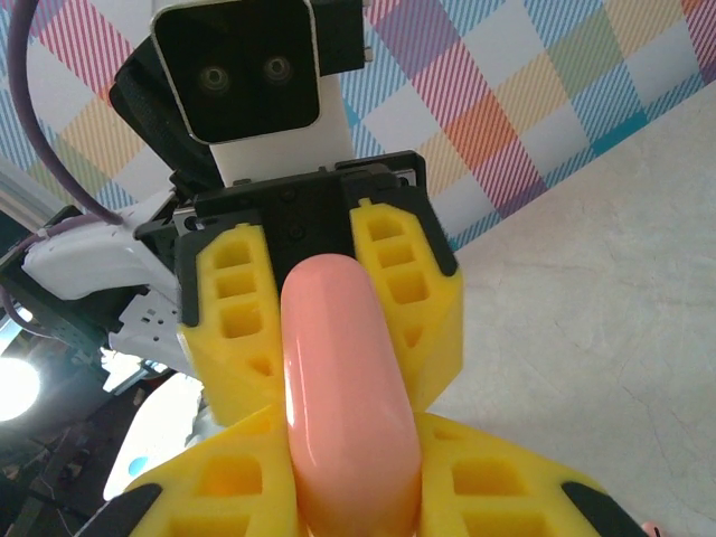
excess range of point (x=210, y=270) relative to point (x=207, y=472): 5.8 cm
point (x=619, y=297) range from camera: 47.0 cm
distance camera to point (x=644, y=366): 40.6 cm
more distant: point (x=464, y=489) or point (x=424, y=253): Point (x=424, y=253)
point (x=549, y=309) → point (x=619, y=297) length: 7.4 cm
